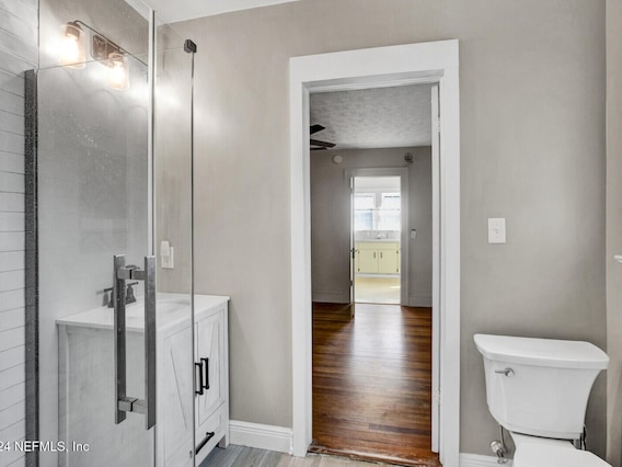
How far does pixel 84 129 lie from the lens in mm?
1072

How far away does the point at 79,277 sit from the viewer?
109cm

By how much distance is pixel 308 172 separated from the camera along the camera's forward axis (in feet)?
6.73

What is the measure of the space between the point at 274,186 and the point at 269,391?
1.19 metres

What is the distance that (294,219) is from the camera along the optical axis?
1962 millimetres

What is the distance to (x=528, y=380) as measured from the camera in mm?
1458

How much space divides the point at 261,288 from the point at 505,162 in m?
1.46

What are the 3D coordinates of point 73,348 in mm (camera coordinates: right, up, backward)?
(-727, -351, -1093)

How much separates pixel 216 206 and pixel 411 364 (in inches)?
90.8

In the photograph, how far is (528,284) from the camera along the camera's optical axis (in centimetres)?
168

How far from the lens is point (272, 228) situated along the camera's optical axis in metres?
2.02

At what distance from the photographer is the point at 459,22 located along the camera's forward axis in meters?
1.73

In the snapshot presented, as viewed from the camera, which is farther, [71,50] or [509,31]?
[509,31]

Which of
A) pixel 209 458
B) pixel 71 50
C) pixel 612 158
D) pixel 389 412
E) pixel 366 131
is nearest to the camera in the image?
pixel 71 50

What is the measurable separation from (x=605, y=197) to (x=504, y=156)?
1.58ft

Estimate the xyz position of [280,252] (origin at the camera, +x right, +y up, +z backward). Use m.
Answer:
(-0.17, -0.11, -2.01)

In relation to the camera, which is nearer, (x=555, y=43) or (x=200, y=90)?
(x=555, y=43)

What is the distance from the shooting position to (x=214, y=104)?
83.1 inches

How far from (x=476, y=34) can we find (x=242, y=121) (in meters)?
1.31

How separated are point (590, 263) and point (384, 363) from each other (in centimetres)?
206

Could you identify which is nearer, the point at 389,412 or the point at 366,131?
the point at 389,412

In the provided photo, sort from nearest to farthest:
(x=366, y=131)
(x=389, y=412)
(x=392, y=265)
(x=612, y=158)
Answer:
(x=612, y=158)
(x=389, y=412)
(x=366, y=131)
(x=392, y=265)

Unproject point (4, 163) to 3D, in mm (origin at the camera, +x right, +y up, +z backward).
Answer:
(-906, 206, -1061)
